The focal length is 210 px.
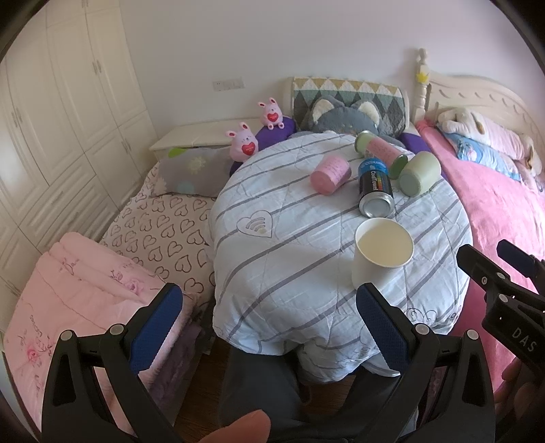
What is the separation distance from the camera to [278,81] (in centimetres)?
118.1

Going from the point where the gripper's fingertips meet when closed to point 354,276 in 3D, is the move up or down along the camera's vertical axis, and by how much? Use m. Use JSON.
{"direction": "down", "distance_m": 0.033}

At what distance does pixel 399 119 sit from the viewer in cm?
89.4

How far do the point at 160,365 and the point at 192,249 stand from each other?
545 millimetres

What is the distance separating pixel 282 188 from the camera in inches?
16.77

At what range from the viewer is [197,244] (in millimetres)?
923

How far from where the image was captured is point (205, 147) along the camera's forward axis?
1.296 meters

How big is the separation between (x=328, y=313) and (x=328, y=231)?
0.448 ft

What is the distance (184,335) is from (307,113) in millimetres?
1195

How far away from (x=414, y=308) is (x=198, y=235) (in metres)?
0.911

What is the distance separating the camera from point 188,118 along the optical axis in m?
1.604

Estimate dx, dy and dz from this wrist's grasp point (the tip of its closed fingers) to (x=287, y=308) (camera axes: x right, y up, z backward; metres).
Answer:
(0.026, -0.077, -0.134)

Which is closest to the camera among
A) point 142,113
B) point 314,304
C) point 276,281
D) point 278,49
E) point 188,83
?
point 314,304

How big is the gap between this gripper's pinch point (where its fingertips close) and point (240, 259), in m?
0.199

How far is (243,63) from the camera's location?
1.137m

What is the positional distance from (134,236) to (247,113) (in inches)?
46.06

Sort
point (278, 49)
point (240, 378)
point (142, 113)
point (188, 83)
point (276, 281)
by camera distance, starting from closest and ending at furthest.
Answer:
1. point (276, 281)
2. point (240, 378)
3. point (278, 49)
4. point (188, 83)
5. point (142, 113)

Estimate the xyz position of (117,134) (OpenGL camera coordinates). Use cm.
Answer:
(-132.2, 78.9, -136.5)

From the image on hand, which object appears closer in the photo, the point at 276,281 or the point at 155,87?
the point at 276,281

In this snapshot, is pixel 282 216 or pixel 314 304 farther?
pixel 282 216

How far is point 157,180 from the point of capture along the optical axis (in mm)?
1235

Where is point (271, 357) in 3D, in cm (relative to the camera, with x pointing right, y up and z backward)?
(0.9, -28.2, -38.2)

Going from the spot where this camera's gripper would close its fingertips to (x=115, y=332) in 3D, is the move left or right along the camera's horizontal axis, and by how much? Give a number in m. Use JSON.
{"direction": "left", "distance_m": 0.062}

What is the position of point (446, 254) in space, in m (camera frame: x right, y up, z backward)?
(0.305, -0.052, -0.259)

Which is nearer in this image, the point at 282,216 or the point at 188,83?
the point at 282,216

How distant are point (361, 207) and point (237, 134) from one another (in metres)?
0.575

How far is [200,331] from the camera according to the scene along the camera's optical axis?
62.1 centimetres
